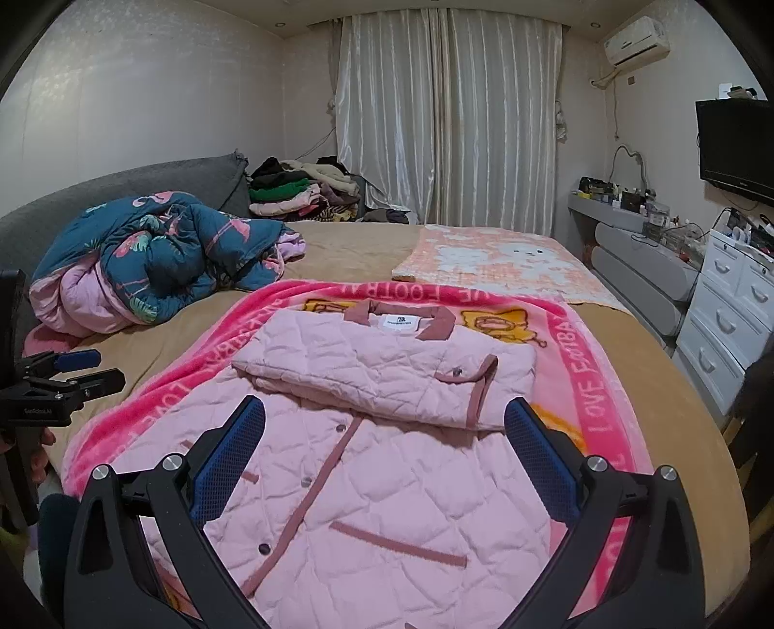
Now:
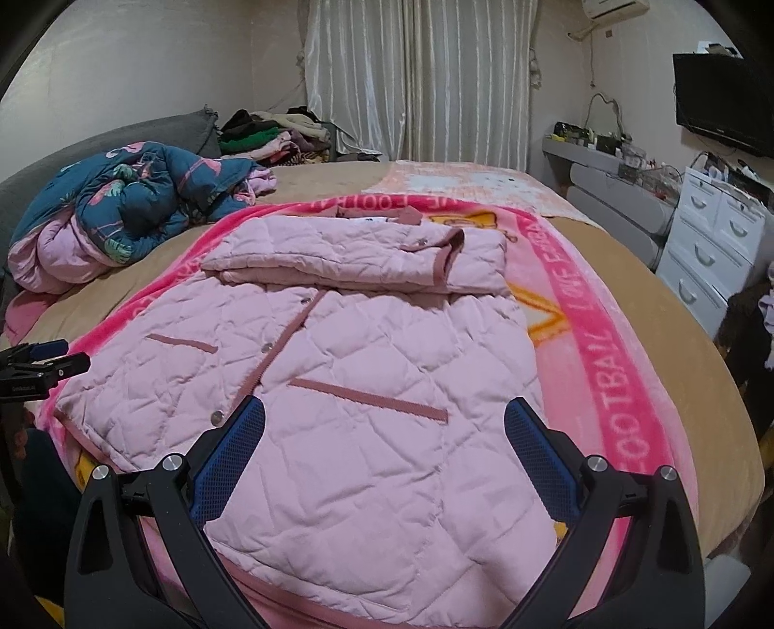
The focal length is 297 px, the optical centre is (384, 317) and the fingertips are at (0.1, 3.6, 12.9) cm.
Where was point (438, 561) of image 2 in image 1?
out of view
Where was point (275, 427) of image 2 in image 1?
[321, 567]
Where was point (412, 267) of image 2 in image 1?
[446, 411]
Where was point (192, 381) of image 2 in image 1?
[238, 511]
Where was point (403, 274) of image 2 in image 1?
[437, 418]
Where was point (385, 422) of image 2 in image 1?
[414, 569]
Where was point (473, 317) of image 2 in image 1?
[499, 459]
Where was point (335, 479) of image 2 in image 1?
[373, 614]
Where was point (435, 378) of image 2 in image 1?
[460, 526]
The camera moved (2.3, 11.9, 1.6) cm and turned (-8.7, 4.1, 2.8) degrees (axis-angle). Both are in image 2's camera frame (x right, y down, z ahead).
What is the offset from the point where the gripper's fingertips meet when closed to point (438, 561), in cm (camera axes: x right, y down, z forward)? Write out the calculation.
Same point in image 1: out of view, so can't triangulate
Depth by eye ≈ 13.2 cm
Right of the camera ≈ 3.2 cm
Down from the camera ≈ 14.7 cm
Offset = (right, down, depth) - fingertips = (3.2, 14.7, 13.2) - (0.1, 3.6, 12.9) = (3.1, 11.1, 0.3) cm
Would the fingertips close on that exact spot? no
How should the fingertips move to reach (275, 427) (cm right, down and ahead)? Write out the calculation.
Same point in image 1: (321, 567)
Lens distortion: too large to triangulate
Depth by eye ≈ 21.3 cm
Right of the camera ≈ -8.7 cm
Down from the camera ≈ 8.7 cm
Offset = (right, down, depth) - fingertips = (-8.7, 8.7, 21.3) - (0.1, 3.6, 12.9) = (-8.8, 5.1, 8.4) cm
Would the fingertips close on that exact spot? no
